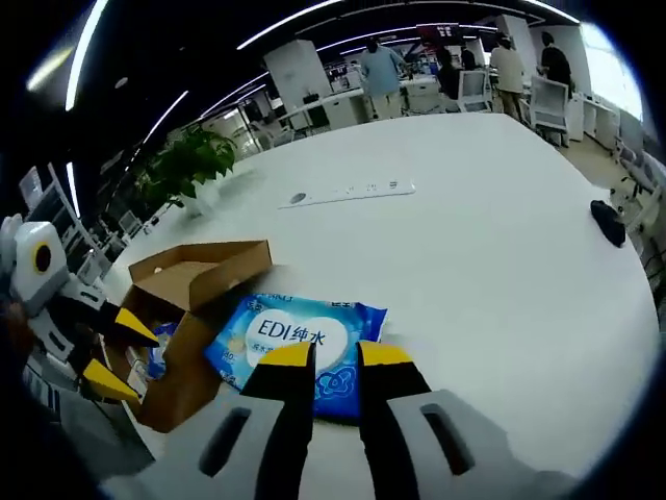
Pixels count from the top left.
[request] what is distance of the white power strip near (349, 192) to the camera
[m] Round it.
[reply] I'd estimate 0.43 m.
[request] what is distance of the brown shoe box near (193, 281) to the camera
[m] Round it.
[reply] I'd estimate 0.19 m.
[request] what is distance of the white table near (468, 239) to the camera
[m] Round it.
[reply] I'd estimate 0.25 m.
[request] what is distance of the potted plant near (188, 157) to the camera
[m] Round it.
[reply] I'd estimate 0.54 m.
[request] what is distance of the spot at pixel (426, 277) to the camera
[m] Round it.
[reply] I'd estimate 0.24 m.
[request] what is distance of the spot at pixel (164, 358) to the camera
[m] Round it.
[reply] I'd estimate 0.15 m.
